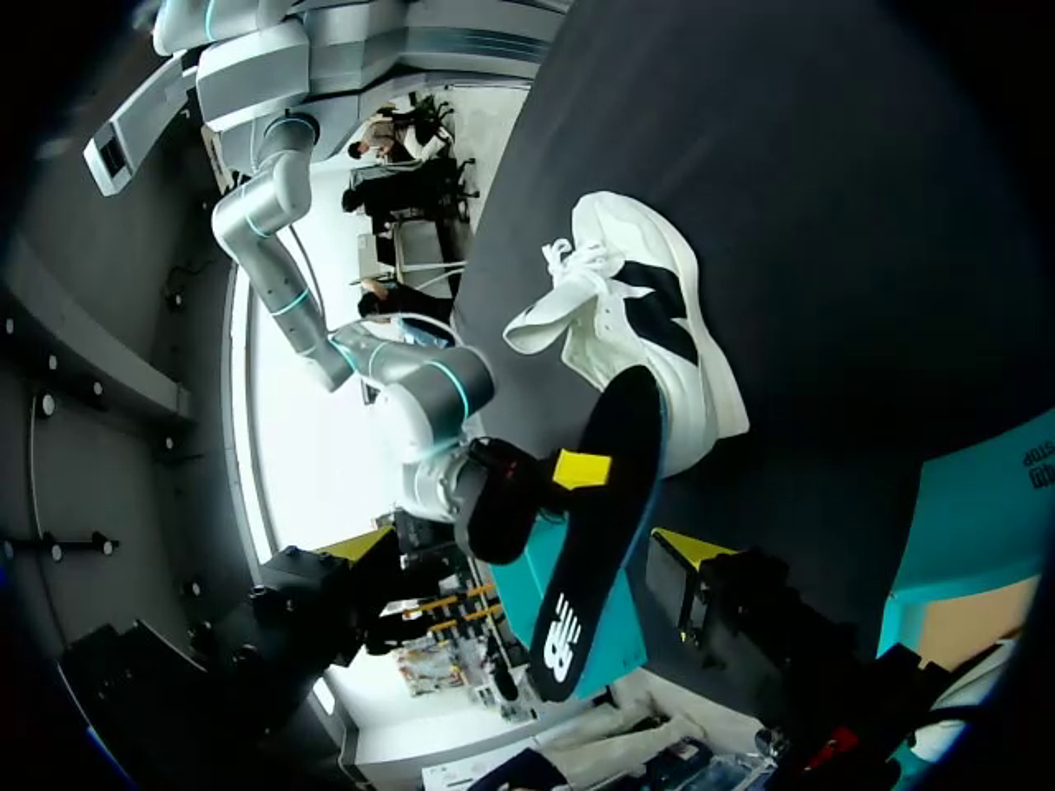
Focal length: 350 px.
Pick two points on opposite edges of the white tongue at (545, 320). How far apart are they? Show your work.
True size ≈ 8.4 cm
Edges: (511, 347), (592, 285)
Apparent size = √((592 - 511)² + (347 - 285)²) = 102 px
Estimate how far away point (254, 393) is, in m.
2.729
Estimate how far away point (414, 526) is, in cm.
256.9
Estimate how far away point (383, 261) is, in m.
3.104
